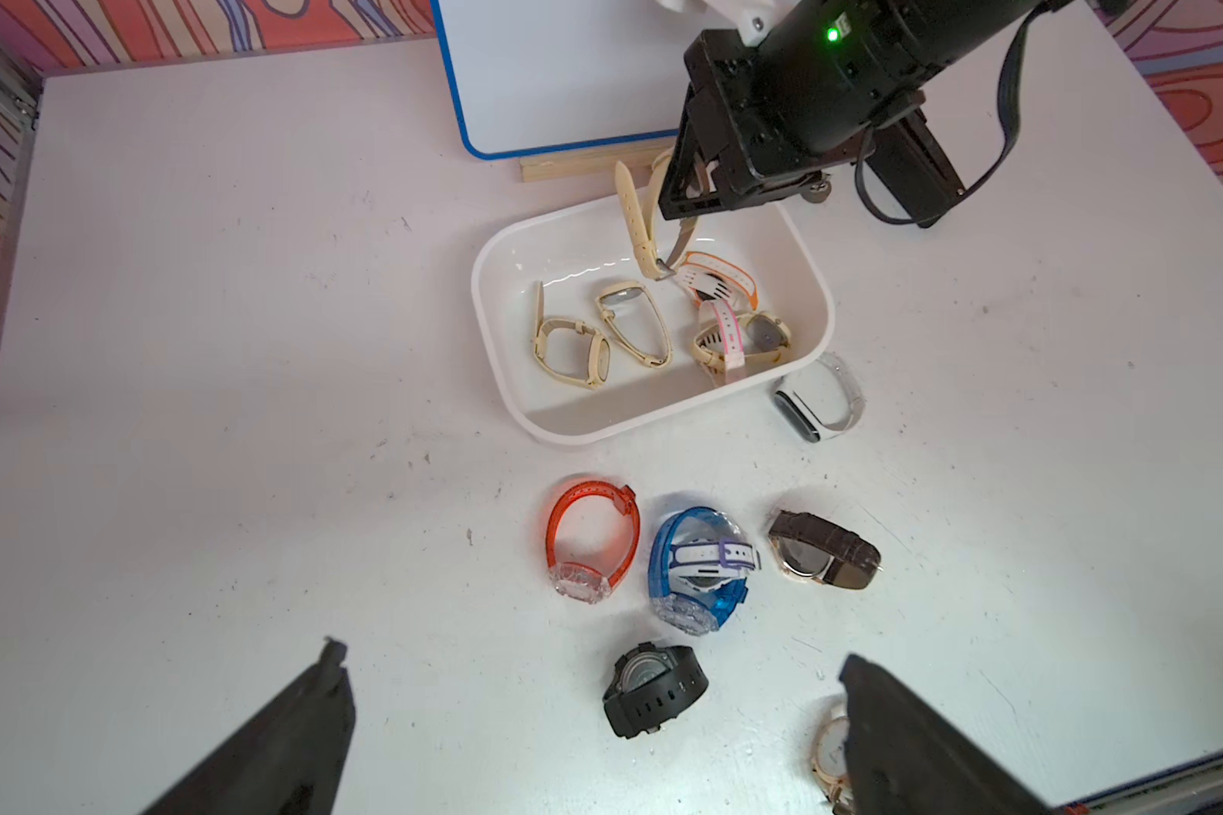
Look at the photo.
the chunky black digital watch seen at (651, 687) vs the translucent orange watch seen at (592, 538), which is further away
Farther: the translucent orange watch
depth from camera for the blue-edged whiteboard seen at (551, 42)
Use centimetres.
It's about 37.0 cm away.
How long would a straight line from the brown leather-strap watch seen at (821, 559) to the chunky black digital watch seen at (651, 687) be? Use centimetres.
approx 14.8 cm
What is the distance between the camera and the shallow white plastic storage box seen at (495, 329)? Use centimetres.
Around 38.3 cm.
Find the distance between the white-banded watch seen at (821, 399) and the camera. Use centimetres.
Maybe 41.2 cm.
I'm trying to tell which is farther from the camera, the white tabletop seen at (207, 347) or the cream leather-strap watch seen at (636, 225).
The white tabletop, by depth.
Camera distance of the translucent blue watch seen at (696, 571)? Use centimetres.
It's 33.4 cm away.
